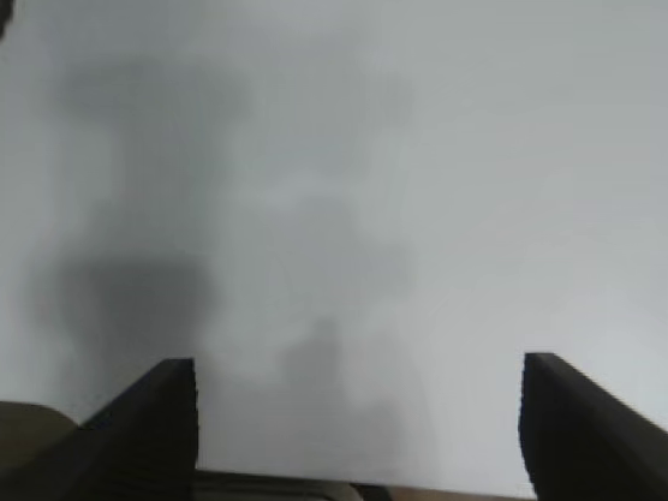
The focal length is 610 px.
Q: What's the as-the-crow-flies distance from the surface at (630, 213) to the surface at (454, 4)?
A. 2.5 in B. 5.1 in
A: B
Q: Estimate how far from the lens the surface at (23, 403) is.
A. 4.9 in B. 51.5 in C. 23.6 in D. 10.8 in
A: D
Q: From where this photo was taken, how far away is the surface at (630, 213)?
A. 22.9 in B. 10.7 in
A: B
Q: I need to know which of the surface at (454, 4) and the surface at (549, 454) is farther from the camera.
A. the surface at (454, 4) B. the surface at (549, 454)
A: A
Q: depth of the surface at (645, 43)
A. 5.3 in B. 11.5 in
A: B
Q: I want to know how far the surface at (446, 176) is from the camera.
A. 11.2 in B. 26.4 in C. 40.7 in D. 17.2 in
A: A
